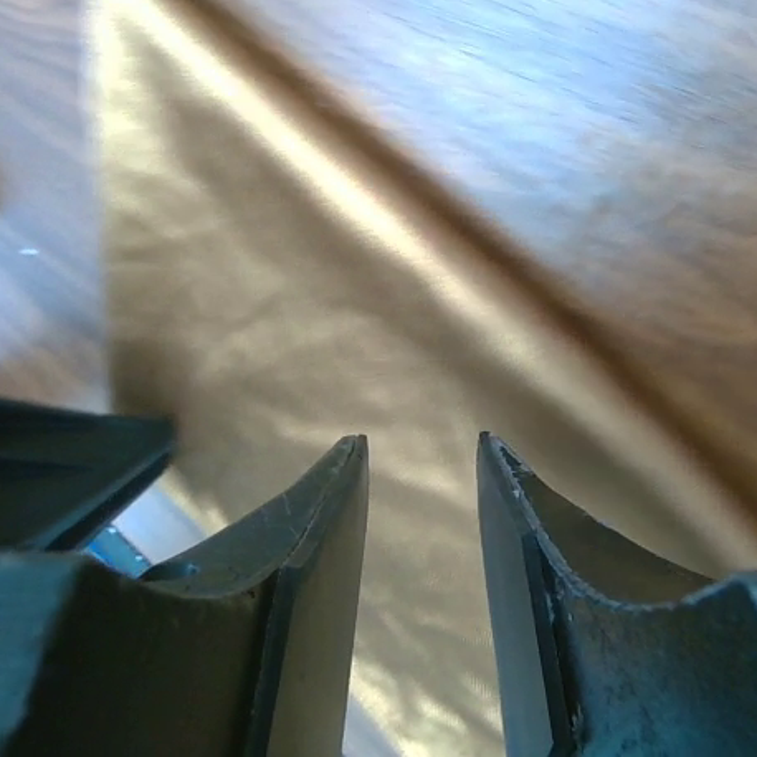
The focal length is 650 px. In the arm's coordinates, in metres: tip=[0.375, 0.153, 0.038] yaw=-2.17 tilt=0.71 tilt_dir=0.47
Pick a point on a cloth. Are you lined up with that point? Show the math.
Cloth: pixel (301, 303)
Spot straight below the gripper: (482, 396)
Gap right in the image ≈ -0.064 m
Gap up in the image ≈ 0.007 m
Image right, in the arm's axes = (cos(yaw), sin(yaw)) = (cos(-2.17), sin(-2.17)) = (-0.564, -0.826)
Image up, in the arm's axes = (-sin(yaw), cos(yaw)) = (0.826, -0.564)
Move = gap right × image right + gap up × image up = -0.064 × (-0.564, -0.826) + 0.007 × (0.826, -0.564) = (0.042, 0.049) m
Target = tip + move = (0.375, 0.153) + (0.042, 0.049) = (0.417, 0.202) m
Distance to move = √(0.042² + 0.049²) = 0.065 m
Lined up (within 0.02 m)? 0.065 ≥ 0.02, so no
